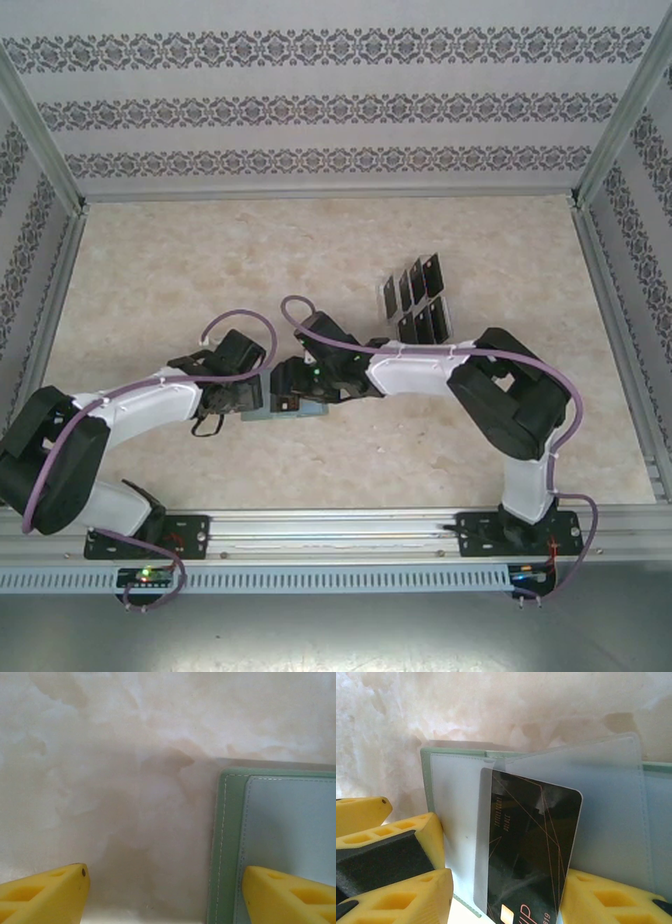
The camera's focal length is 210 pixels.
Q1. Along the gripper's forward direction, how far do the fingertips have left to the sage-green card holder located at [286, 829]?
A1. 0.5 cm

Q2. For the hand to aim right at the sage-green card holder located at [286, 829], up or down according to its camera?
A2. up

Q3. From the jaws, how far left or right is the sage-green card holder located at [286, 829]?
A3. right 5.2 cm

